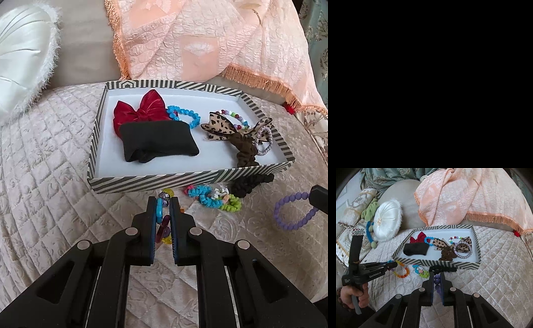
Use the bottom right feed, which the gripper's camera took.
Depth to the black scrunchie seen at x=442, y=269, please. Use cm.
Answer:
22
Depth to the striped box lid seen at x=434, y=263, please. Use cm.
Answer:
22
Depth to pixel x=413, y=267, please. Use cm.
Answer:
25
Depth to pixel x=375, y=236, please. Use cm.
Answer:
57
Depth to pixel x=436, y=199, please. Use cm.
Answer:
36
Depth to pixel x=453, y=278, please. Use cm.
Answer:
20
